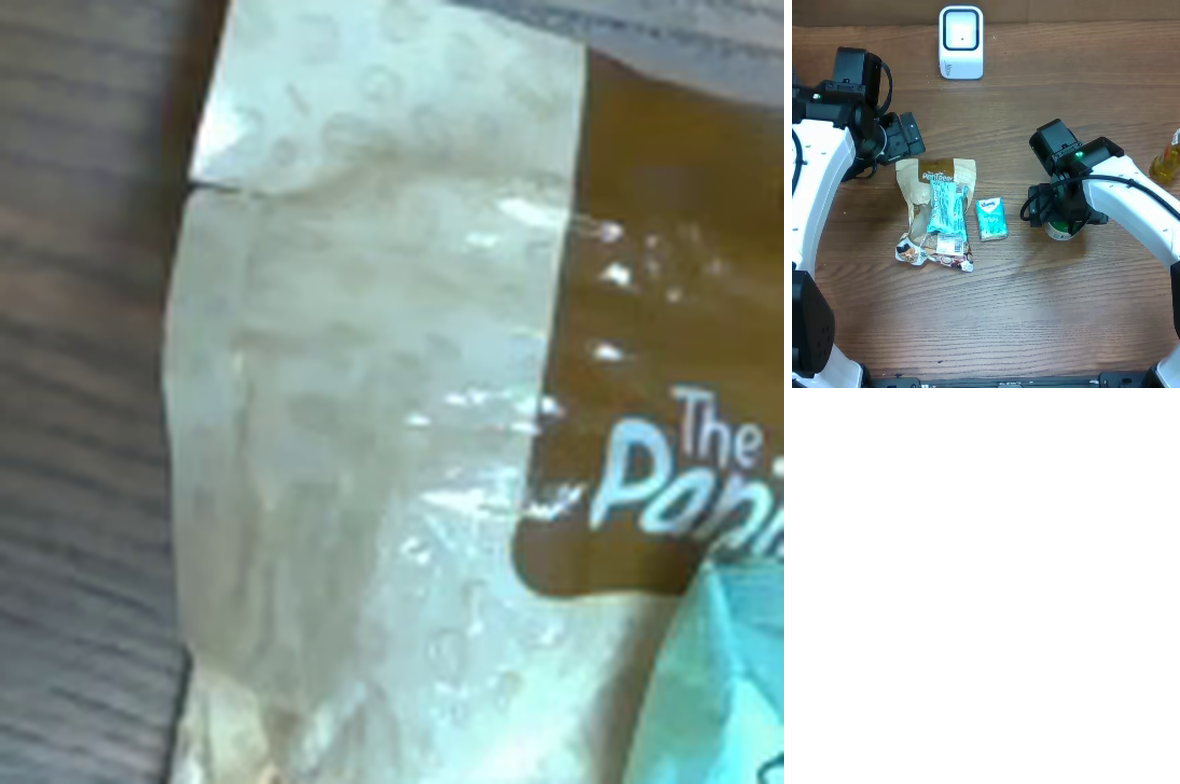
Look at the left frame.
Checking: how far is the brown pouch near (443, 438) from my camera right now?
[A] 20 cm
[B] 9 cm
A

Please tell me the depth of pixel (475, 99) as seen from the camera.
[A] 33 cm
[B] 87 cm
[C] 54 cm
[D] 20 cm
D

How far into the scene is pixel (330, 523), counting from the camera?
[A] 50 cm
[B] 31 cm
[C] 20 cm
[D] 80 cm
C

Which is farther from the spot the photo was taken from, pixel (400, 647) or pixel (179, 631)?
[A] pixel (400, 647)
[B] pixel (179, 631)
B

